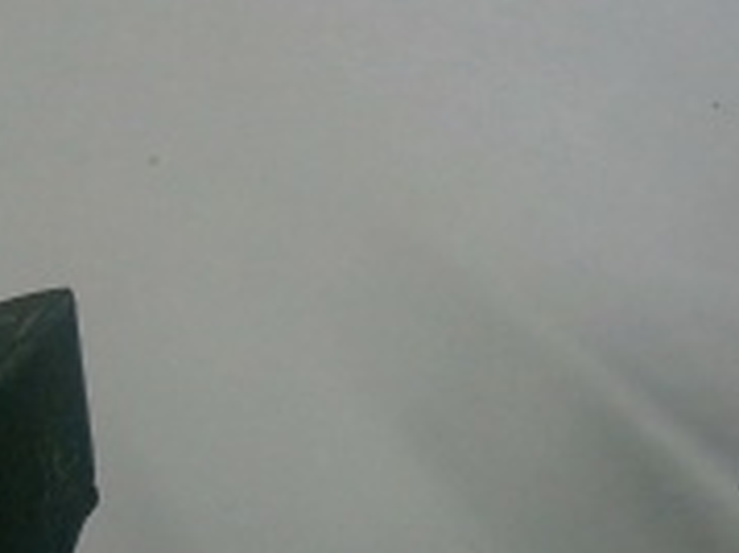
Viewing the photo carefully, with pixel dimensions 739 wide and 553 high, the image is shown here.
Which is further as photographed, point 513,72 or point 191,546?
point 513,72

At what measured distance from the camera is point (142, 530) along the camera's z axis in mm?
155

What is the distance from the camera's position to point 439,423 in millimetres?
147

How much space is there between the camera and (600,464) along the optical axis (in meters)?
0.14

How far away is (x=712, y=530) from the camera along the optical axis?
0.13m

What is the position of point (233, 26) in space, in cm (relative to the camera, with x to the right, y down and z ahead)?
(-3.0, -5.5, 20.6)

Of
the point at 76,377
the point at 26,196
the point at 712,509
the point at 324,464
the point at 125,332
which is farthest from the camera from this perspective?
the point at 26,196

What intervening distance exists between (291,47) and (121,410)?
0.09 m

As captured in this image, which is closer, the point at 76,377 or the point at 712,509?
the point at 76,377

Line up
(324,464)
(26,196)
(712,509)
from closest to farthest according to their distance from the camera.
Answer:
(712,509)
(324,464)
(26,196)

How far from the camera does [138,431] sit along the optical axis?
0.539ft

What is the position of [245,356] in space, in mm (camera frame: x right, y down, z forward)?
(-23, 15, 165)

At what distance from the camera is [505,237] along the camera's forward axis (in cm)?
15.9

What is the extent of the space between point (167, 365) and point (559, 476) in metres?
0.08

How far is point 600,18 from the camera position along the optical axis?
0.575ft

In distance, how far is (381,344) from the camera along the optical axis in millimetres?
157

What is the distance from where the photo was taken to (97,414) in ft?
0.55

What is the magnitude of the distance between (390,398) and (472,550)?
3.0 cm

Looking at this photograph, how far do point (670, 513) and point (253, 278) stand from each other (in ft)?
0.28

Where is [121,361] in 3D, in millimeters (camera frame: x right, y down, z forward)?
(-48, 17, 173)

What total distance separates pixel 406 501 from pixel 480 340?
0.098 feet

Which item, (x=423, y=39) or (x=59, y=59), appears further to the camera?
(x=59, y=59)
